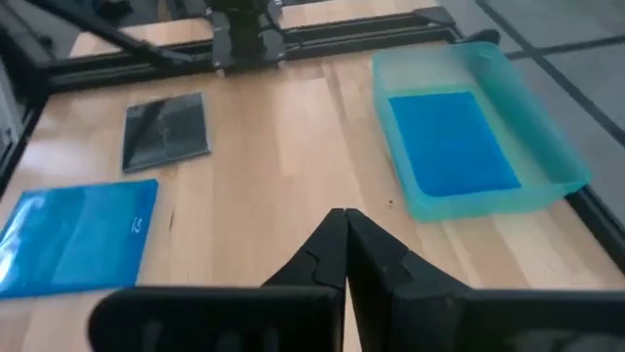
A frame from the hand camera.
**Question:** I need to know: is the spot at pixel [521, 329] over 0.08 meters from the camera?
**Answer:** No

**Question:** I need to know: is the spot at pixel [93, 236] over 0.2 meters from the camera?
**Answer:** Yes

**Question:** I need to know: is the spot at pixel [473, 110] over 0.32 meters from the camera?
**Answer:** Yes

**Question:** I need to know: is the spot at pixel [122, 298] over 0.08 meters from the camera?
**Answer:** No

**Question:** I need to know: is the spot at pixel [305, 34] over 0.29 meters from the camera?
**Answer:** Yes

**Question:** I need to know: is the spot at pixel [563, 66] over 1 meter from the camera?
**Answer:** Yes

